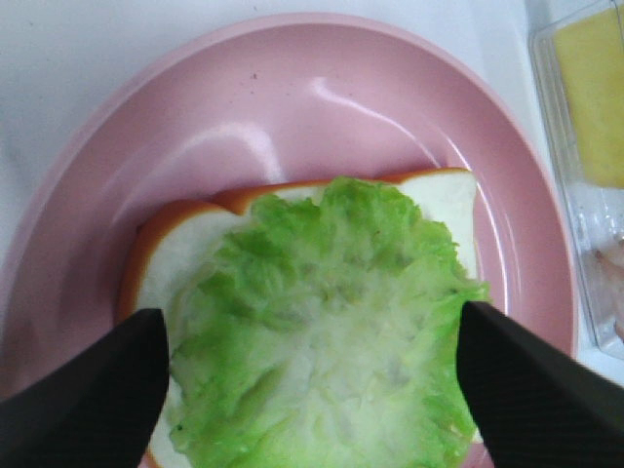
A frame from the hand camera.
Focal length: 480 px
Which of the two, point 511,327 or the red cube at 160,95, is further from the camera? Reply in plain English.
The camera can't see the red cube from here.
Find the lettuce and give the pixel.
322,341
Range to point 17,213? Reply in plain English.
Roughly 141 mm from the viewpoint.
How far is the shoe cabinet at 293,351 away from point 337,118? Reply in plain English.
I can't spot any shoe cabinet.
